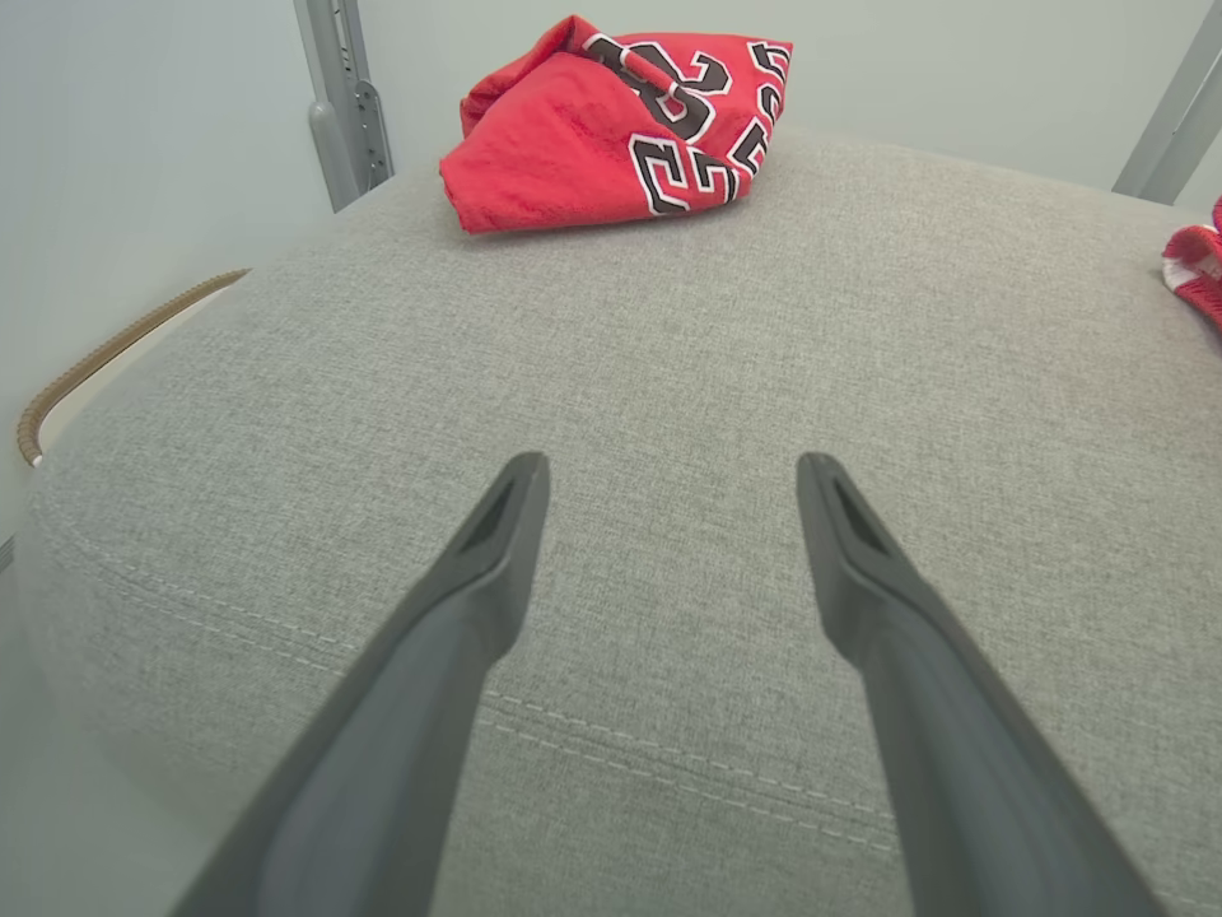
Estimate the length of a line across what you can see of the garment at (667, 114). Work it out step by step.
Real size ≈ 16.9 cm
Opposite edges: (463, 128), (783, 107)
Size in pixels = √((783 - 463)² + (128 - 107)²) = 321 px
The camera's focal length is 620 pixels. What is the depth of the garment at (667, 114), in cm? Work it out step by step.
Depth = focal length · real size / size in pixels = 620 · 16.9 / 321 = 32.6 cm
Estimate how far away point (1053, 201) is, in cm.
39.5
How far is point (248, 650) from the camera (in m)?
0.19
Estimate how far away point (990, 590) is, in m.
0.19
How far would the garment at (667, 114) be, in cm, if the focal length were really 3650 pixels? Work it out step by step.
Depth = focal length · real size / size in pixels = 3650 · 16.9 / 321 = 192.2 cm
